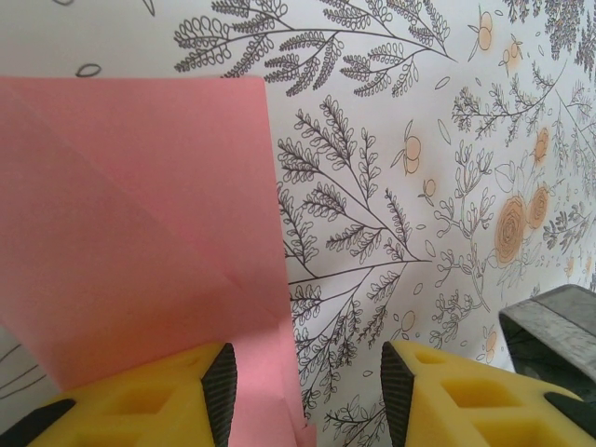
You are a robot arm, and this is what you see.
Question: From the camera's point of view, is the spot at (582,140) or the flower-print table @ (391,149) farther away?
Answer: the spot at (582,140)

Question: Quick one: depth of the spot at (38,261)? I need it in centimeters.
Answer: 6.3 cm

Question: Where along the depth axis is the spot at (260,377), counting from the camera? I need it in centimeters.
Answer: 10.2 cm

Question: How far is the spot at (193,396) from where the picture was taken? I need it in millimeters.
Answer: 65 mm

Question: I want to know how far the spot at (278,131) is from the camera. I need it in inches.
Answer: 3.7 in

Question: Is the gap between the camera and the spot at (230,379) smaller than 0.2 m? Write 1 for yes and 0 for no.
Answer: 1

